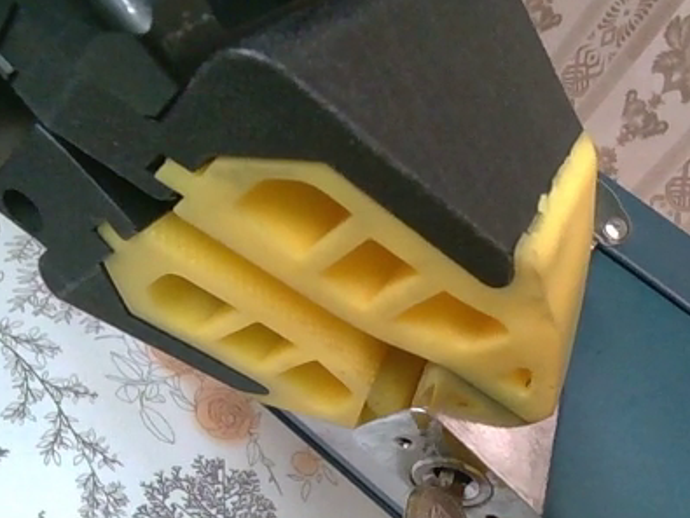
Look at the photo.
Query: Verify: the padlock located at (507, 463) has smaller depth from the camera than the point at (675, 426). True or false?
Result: True
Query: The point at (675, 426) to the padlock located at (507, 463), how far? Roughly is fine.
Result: 5 cm
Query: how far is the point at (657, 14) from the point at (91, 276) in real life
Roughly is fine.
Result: 56 cm
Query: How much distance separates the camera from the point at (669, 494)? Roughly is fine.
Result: 12 cm
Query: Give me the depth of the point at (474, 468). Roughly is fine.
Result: 9 cm
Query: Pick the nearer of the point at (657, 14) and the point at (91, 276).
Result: The point at (91, 276)
